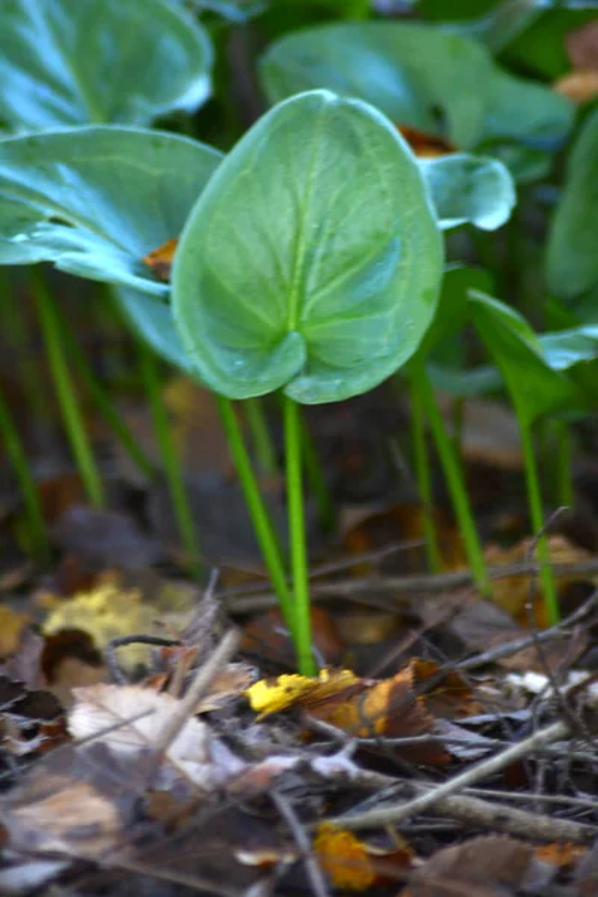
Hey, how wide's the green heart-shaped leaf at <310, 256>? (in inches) 3.5 in
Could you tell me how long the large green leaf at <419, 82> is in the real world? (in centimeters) 14.8 cm
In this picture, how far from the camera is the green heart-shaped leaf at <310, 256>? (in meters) 0.537 m
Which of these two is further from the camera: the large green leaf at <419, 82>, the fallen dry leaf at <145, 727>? the large green leaf
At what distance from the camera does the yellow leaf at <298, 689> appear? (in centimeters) 50.0 cm
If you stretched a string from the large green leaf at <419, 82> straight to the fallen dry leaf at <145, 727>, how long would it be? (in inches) 15.3 in
